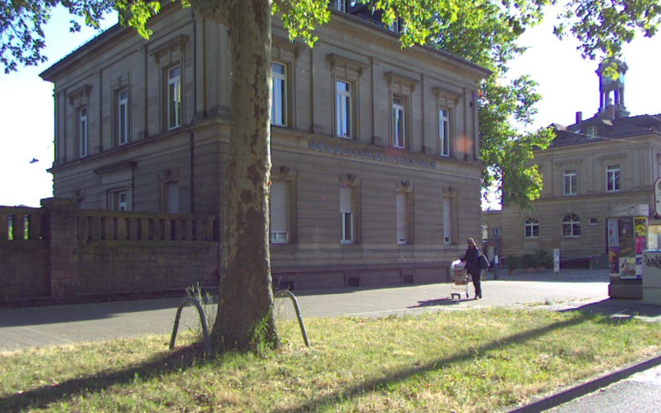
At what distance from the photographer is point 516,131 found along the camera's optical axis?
133 feet

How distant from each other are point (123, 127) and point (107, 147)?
3.31 ft

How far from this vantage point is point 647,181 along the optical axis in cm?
5111

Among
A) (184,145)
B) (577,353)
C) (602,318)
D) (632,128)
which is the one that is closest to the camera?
(577,353)

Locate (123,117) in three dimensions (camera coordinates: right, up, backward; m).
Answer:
(-8.33, 3.47, -23.36)

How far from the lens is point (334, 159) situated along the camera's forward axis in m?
22.1

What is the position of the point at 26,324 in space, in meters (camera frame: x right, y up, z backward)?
(-5.71, -2.11, -10.48)

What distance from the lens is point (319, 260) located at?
69.3ft

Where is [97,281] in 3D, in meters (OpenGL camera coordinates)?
(-6.05, -1.86, -14.84)

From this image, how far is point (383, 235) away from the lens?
2391 centimetres

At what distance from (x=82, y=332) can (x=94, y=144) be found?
16115mm

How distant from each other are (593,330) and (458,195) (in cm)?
1776

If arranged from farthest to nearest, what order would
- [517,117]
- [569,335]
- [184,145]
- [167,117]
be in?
[517,117] → [167,117] → [184,145] → [569,335]

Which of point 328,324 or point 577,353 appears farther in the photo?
point 328,324

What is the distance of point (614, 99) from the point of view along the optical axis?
58.3 metres

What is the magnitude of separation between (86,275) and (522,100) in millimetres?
31949

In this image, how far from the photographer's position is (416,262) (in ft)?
82.9

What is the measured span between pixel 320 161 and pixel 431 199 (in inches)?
273

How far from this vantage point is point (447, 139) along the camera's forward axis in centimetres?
2890

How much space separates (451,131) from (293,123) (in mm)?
10358

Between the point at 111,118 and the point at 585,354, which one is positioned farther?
the point at 111,118

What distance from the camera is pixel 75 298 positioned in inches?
561

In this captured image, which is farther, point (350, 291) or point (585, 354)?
point (350, 291)
